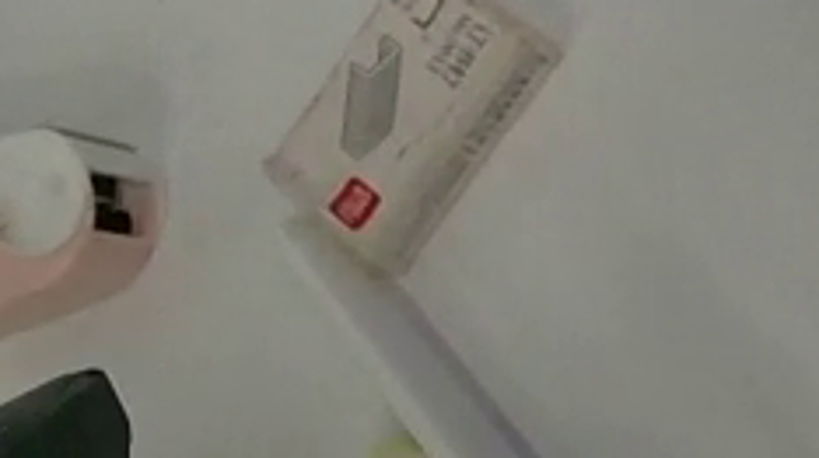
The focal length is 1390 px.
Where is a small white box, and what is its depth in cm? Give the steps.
Position in the image: (435, 75)
Edge pixels: (340, 66), (478, 162)
Size in the image = sqrt((478 - 340)^2 + (162 - 66)^2) = 168 px
Real size ≈ 3.2 cm
Distance from the camera = focal length * real size / size in the image = 1390 * 3.2 / 168 = 26.5 cm
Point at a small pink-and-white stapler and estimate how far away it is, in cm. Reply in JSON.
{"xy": [33, 225], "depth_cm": 27.5}
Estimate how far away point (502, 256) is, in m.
0.264
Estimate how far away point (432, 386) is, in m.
0.263
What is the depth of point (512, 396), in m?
0.259
